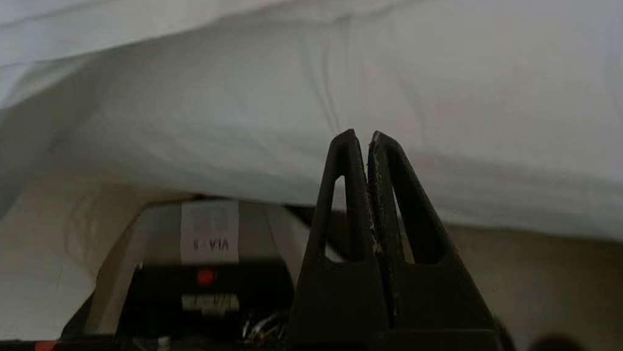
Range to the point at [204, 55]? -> Maybe 317 millimetres.
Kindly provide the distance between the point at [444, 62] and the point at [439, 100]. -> About 25 millimetres apart.
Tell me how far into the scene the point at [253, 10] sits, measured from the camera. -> About 227 millimetres from the camera.
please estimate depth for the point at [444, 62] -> About 255 millimetres.
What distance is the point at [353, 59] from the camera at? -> Around 277 millimetres.
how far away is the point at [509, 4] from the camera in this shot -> About 245 millimetres from the camera.
